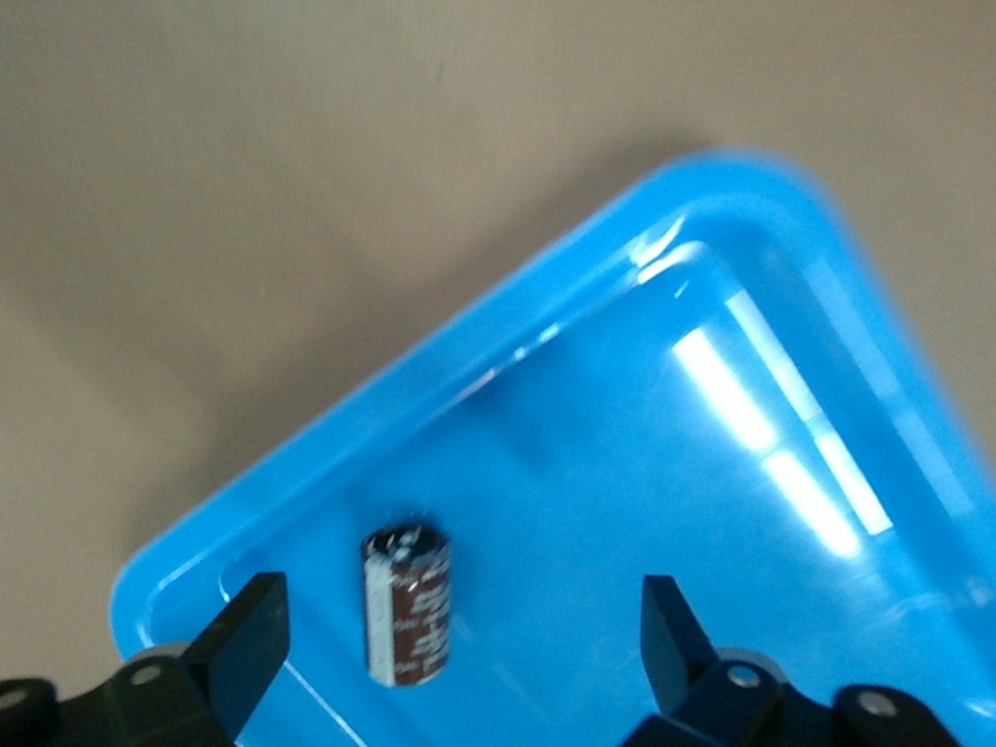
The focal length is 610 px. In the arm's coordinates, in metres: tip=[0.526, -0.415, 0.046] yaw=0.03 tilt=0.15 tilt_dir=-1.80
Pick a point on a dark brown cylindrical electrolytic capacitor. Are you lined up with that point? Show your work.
Dark brown cylindrical electrolytic capacitor: at (406, 559)
Spot straight below the gripper: (478, 526)
Offset right in the image ≈ -0.023 m
Offset up in the image ≈ -0.006 m
Image right, in the arm's axes = (cos(yaw), sin(yaw)) = (cos(0.03), sin(0.03)) = (1.000, 0.030)
Image up, in the arm's axes = (-sin(yaw), cos(yaw)) = (-0.030, 1.000)
Move = offset right × image right + offset up × image up = -0.023 × (1.000, 0.030) + (-0.006) × (-0.030, 1.000) = (-0.023, -0.007) m
Target = tip + move = (0.526, -0.415) + (-0.023, -0.007) = (0.503, -0.422) m
Length of the move = √((-0.023)² + (-0.007)²) = 0.024 m
Lined up (within 0.02 m)? 0.024 ≥ 0.02, so no
